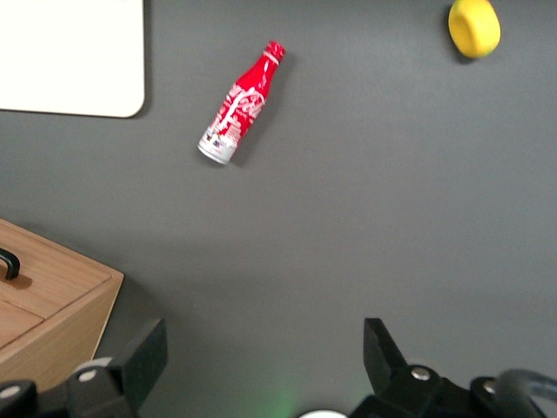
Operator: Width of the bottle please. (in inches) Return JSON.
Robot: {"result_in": 2.0}
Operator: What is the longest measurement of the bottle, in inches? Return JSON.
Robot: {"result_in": 7.3}
